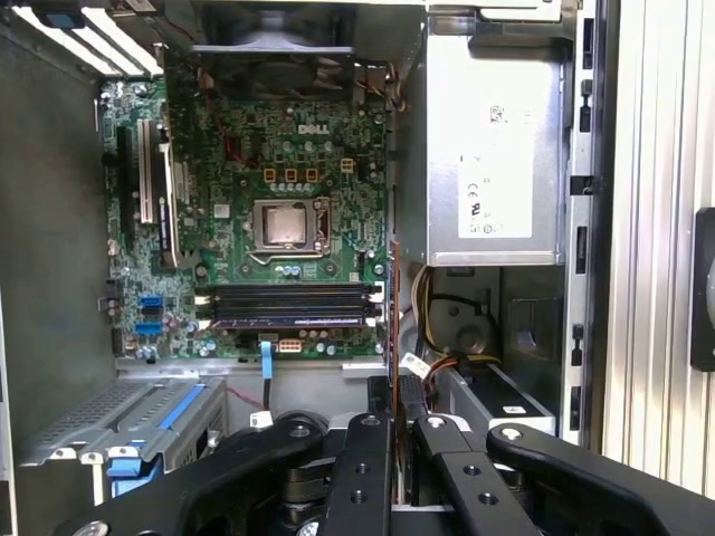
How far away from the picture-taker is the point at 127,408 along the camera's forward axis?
1.094 ft

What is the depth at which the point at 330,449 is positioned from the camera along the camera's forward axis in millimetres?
117

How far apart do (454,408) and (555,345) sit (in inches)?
4.48

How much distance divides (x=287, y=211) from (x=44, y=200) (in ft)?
0.58

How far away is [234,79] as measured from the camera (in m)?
0.29

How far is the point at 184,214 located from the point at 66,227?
0.09 meters

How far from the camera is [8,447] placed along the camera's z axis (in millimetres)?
242

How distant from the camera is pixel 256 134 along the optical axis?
0.38 meters

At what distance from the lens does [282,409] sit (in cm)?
41.8

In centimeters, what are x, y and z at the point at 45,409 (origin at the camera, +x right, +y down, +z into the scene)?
(-21.2, 9.2, 29.5)

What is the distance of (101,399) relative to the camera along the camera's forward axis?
352 mm

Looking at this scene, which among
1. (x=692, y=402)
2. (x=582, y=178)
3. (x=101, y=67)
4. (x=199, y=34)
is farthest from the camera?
(x=692, y=402)

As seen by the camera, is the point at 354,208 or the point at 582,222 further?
the point at 354,208

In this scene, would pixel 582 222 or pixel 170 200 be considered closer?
pixel 582 222

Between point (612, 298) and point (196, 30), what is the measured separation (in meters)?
0.29

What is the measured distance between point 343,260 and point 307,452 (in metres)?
0.29

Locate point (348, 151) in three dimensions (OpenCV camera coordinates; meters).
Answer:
(-0.009, -0.106, 0.386)

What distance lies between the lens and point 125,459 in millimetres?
258

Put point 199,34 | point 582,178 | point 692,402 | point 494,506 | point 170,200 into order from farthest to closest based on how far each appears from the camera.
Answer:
point 692,402
point 170,200
point 199,34
point 582,178
point 494,506

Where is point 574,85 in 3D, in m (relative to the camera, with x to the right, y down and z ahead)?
(0.117, -0.101, 0.237)

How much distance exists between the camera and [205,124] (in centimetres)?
38.0

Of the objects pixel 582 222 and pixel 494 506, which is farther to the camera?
pixel 582 222

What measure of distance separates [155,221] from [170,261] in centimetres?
6.9
